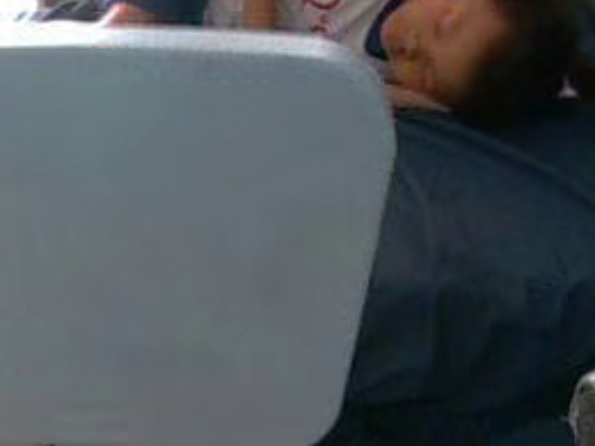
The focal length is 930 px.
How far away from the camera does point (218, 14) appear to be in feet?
3.73

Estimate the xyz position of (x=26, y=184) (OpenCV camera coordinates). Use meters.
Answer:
(-0.106, -0.015, 0.361)

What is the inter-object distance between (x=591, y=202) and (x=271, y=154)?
0.67 m

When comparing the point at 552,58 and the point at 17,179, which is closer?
the point at 17,179

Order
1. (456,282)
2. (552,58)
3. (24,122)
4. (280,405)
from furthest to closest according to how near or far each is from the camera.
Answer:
(552,58)
(456,282)
(280,405)
(24,122)

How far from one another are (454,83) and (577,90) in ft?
0.47

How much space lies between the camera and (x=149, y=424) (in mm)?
415

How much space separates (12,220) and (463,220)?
627 millimetres

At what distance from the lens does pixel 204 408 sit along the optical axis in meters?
0.41

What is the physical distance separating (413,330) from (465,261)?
80mm

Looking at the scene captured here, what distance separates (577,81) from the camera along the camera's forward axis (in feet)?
3.53

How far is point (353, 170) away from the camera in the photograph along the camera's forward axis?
1.155 ft

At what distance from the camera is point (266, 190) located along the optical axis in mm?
358

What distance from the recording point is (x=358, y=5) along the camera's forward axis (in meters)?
1.11

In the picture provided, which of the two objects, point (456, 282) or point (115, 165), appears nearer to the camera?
point (115, 165)

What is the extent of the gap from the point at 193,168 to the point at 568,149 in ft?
2.42

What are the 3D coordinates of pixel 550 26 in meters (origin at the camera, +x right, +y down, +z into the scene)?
(0.261, -0.201, 1.034)

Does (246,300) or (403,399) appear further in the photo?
(403,399)

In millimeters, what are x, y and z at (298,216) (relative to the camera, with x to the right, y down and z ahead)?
(0, -2, 362)

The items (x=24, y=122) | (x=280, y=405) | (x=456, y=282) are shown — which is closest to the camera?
(x=24, y=122)

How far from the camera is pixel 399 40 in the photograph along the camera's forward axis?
1092 millimetres

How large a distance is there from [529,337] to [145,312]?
1.893ft

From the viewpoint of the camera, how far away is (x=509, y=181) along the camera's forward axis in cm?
98.0
